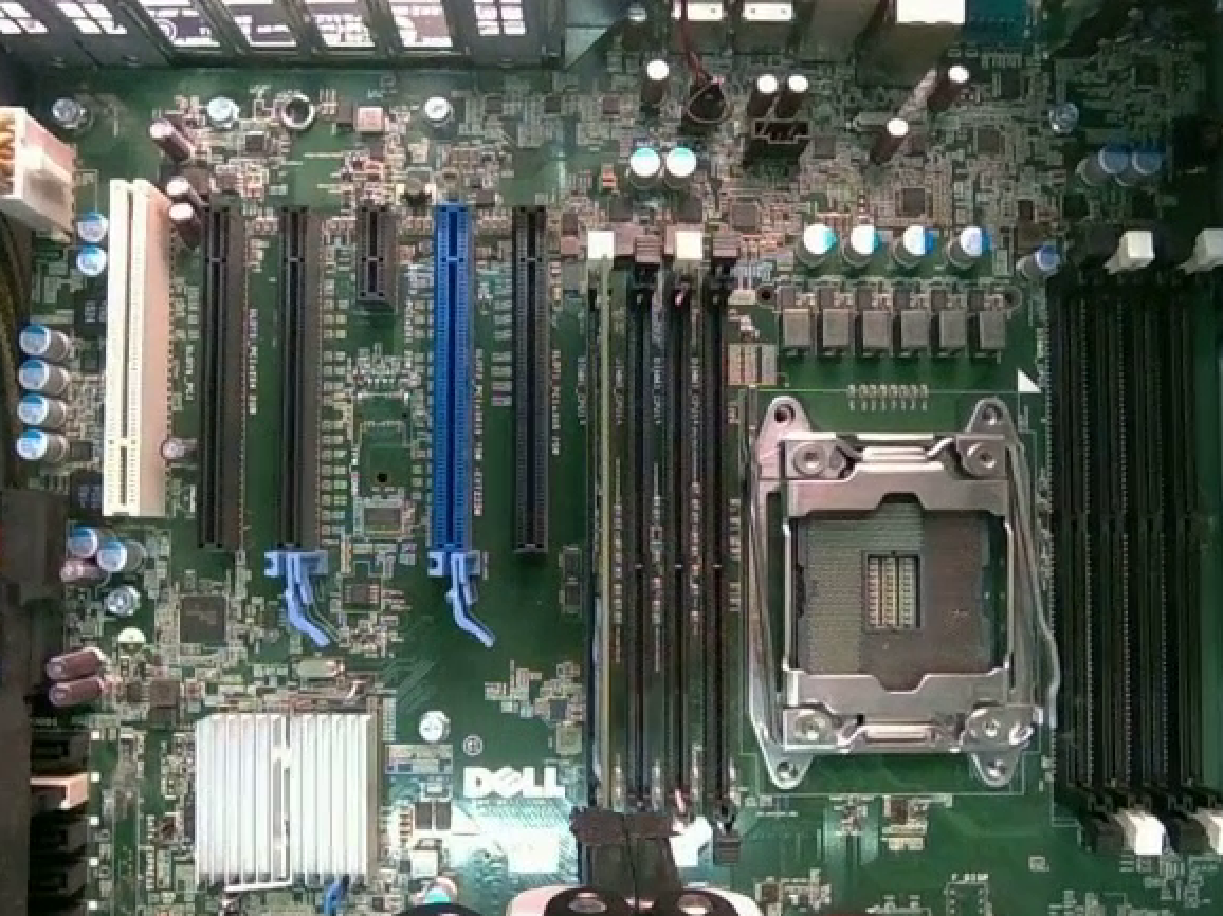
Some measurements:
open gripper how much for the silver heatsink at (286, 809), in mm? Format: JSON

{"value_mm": 45}

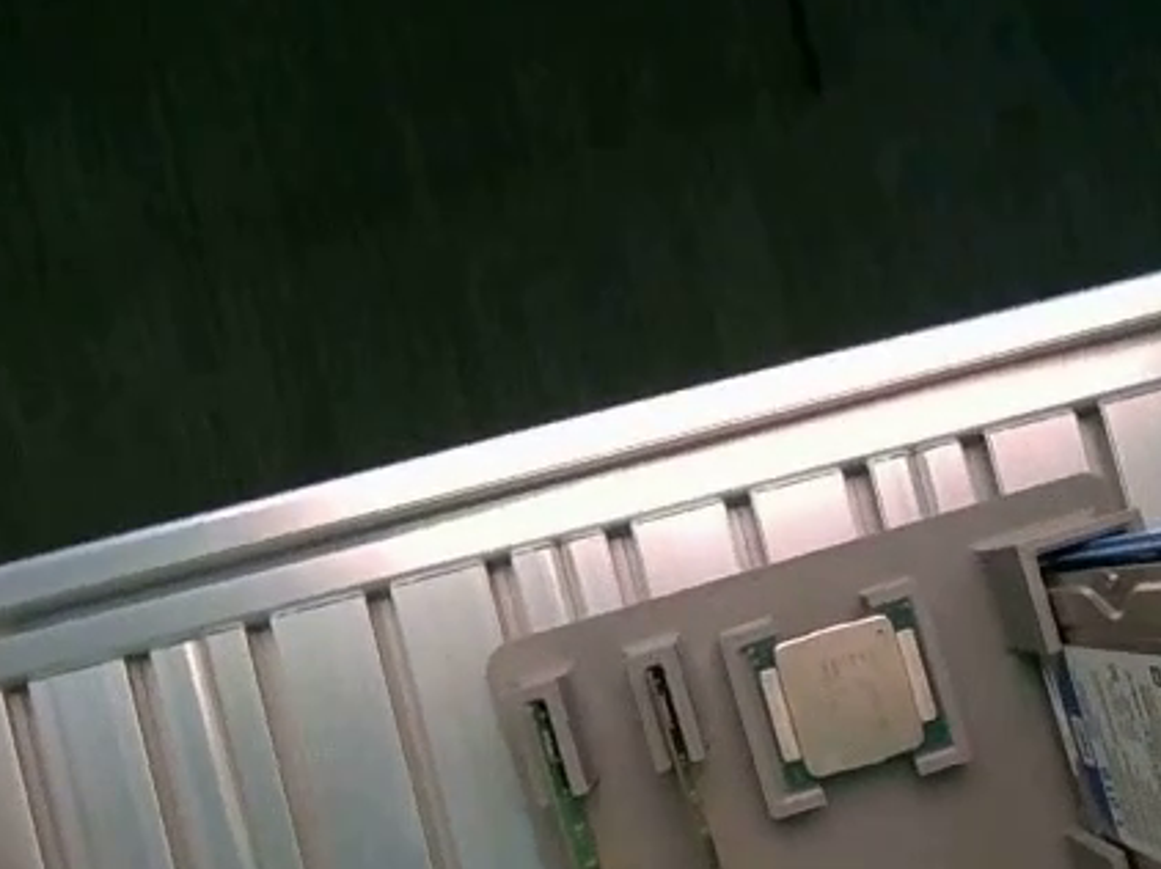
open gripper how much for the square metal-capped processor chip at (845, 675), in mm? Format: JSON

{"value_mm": 38}

